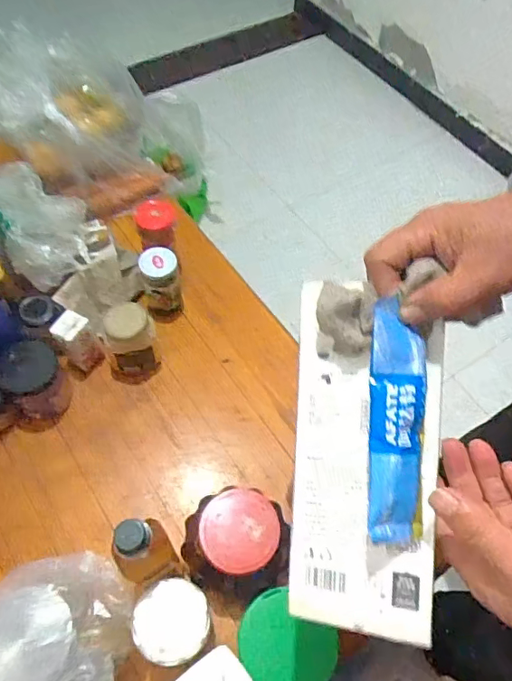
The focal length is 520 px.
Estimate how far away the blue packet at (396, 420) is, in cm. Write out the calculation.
Edge pixels: (398, 299), (395, 544)
Actual span ≈ 16.7 cm
Span in pixels = sqrt((398 - 395)^2 + (544 - 299)^2) = 245 px
Depth = focal length * actual span / span in pixels = 520 * 16.7 / 245 = 35.4 cm
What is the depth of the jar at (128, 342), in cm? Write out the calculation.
Edge pixels: (121, 303), (141, 382)
Actual span ≈ 12.6 cm
Span in pixels = sqrt((141 - 121)^2 + (382 - 303)^2) = 81 px
Depth = focal length * actual span / span in pixels = 520 * 12.6 / 81 = 80.9 cm
